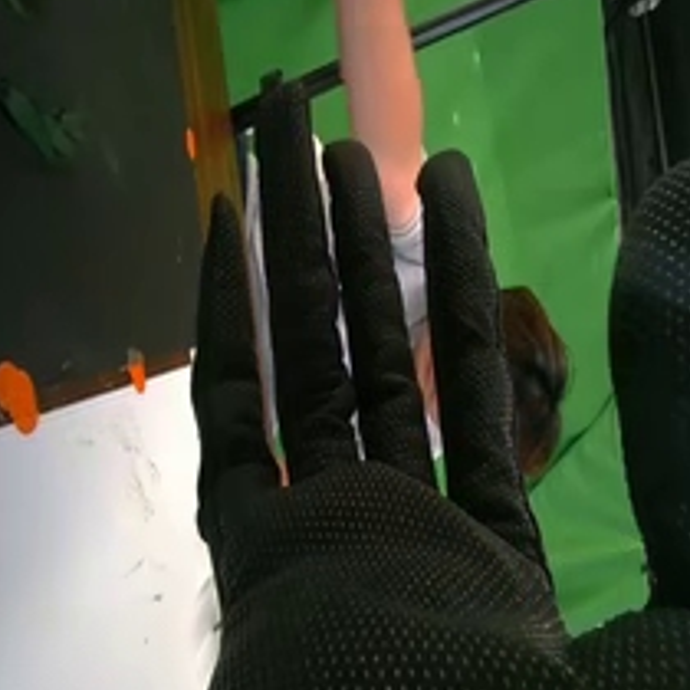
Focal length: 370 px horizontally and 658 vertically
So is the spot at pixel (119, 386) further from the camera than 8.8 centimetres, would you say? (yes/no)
Yes.
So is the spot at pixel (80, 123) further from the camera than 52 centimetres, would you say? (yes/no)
No.
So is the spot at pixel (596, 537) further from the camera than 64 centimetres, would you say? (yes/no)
Yes.
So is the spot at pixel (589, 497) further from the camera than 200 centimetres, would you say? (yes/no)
No.
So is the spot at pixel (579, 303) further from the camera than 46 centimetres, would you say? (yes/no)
Yes.
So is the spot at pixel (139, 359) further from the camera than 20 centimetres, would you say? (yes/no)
Yes.
